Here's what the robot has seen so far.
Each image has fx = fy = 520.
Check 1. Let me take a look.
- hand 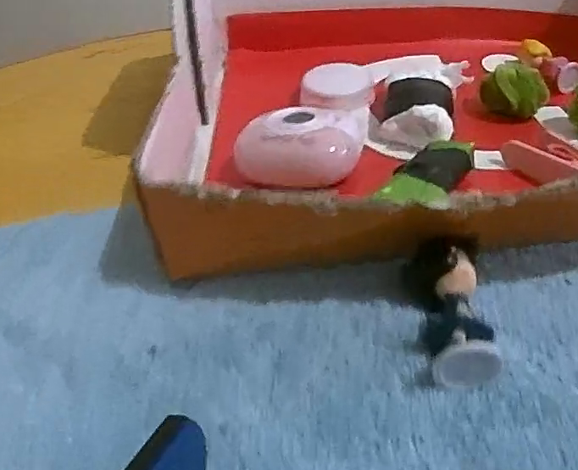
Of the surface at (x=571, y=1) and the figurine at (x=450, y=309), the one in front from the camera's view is the figurine at (x=450, y=309).
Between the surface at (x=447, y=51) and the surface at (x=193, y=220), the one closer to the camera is the surface at (x=193, y=220).
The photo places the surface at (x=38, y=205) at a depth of 24.1 centimetres.
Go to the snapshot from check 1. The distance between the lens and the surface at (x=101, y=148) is 27.4 centimetres.
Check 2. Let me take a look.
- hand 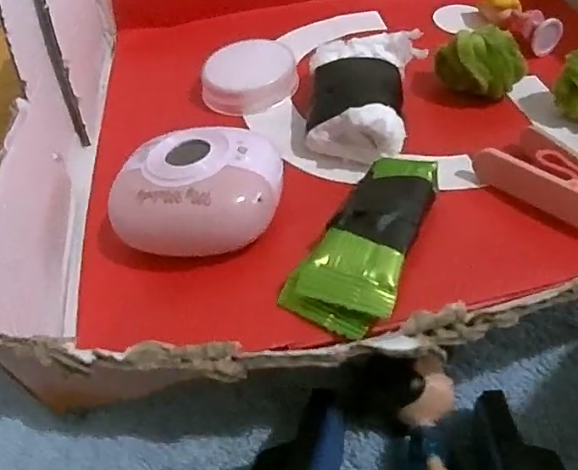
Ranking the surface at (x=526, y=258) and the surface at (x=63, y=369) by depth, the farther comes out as the surface at (x=526, y=258).
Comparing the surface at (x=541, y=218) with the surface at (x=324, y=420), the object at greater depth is the surface at (x=541, y=218).
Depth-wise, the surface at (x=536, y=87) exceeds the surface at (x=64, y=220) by 4.1 centimetres.
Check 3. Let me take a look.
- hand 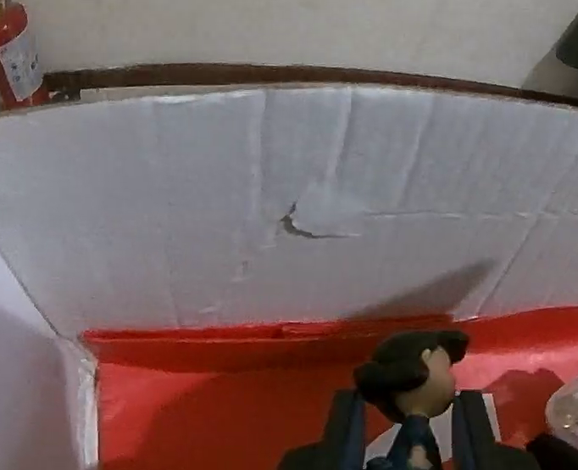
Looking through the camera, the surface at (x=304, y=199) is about 11.0 centimetres away.
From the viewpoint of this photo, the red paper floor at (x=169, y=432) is 15.6 centimetres away.
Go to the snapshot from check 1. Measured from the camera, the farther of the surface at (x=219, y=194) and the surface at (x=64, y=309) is the surface at (x=64, y=309).
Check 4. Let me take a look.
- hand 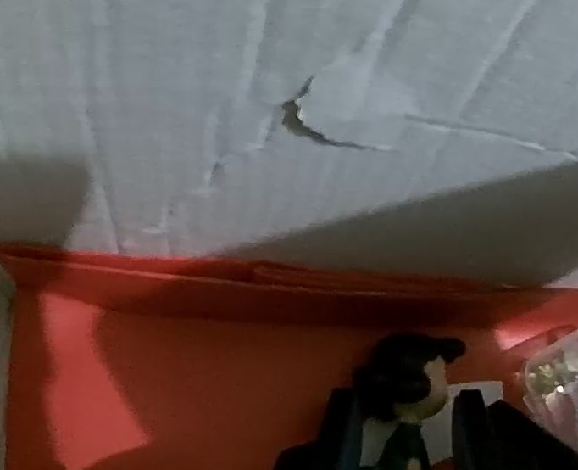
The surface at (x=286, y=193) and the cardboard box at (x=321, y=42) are 3.3 centimetres apart.
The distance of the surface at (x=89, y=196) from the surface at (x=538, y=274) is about 10.1 centimetres.
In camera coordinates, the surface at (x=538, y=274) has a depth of 11.5 centimetres.
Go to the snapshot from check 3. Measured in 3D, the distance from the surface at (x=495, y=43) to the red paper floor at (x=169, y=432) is 126.4 centimetres.
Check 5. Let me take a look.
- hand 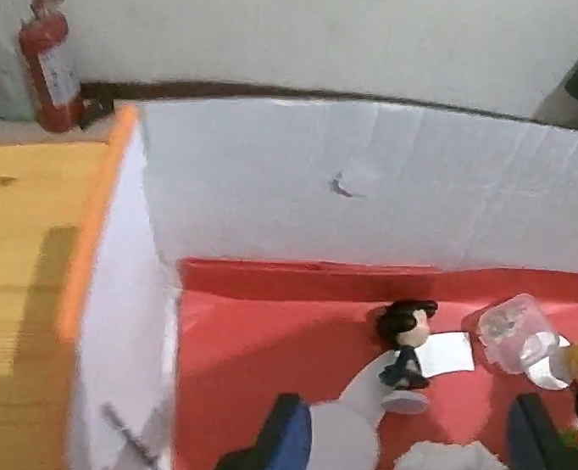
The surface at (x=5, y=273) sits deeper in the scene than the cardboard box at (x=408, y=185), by 5.7 centimetres.
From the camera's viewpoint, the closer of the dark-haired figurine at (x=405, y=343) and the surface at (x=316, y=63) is the dark-haired figurine at (x=405, y=343).
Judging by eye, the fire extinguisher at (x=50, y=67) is 110.9 centimetres from the camera.
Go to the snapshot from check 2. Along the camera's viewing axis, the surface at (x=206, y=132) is 15.5 centimetres out.
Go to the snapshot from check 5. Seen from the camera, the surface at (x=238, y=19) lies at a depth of 115.8 centimetres.
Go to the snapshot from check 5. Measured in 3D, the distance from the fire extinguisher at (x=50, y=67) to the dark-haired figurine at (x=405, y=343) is 118.2 centimetres.
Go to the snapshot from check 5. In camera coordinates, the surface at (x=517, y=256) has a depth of 21.9 centimetres.
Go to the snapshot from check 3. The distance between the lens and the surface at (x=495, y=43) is 116.3 centimetres.
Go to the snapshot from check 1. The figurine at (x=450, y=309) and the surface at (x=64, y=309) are 13.7 centimetres apart.
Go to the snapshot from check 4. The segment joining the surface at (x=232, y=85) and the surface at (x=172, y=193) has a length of 2.7 centimetres.
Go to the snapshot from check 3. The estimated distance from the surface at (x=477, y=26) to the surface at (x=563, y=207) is 118.4 centimetres.
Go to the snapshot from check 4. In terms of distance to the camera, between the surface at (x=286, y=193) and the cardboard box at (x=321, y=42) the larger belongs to the surface at (x=286, y=193).
